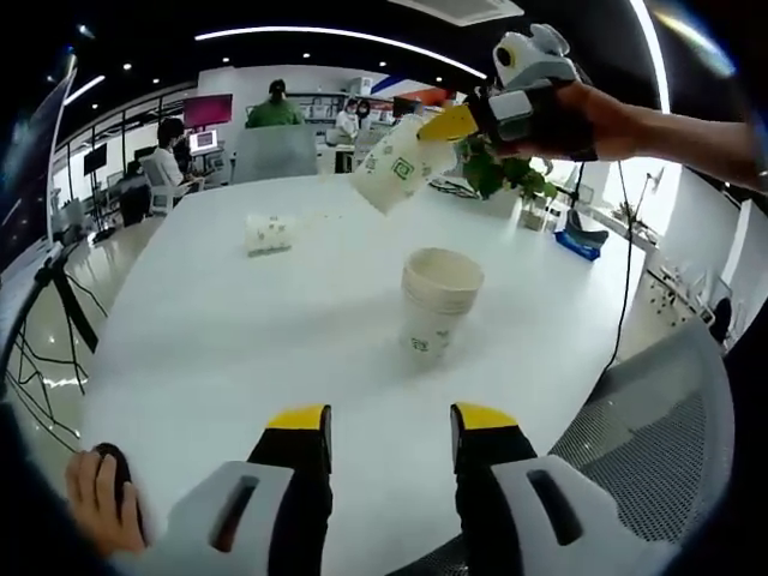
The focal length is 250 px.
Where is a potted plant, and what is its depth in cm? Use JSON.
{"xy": [489, 173], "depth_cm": 72.3}
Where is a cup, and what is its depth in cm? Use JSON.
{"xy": [444, 269], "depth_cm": 24.9}
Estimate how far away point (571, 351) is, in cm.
29.2
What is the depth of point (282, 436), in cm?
7.7
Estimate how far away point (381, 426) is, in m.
0.199
